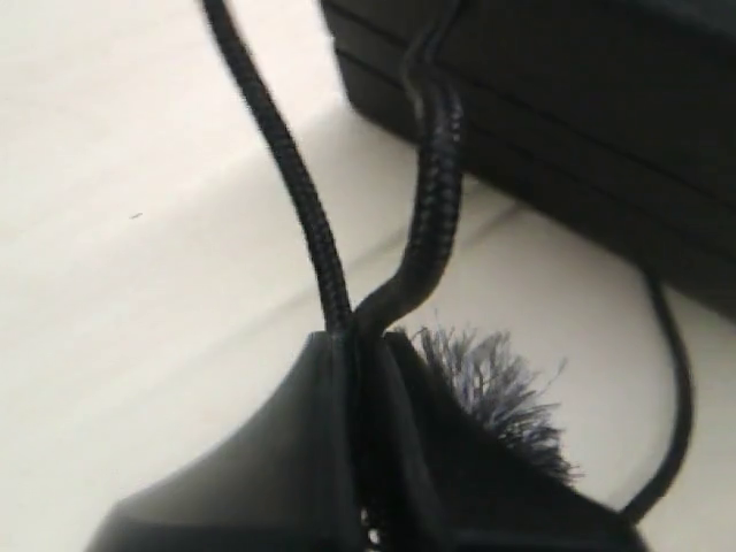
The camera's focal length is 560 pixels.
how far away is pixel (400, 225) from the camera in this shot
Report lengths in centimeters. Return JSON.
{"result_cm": 31}
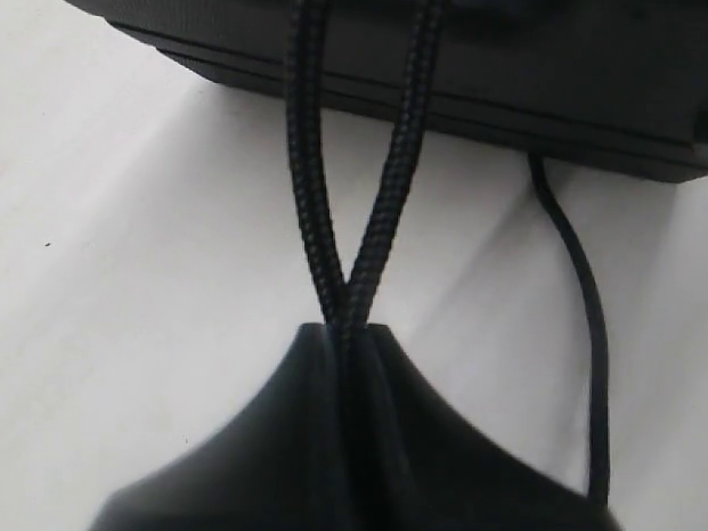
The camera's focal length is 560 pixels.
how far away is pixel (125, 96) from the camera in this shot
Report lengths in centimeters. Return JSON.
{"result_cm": 34}
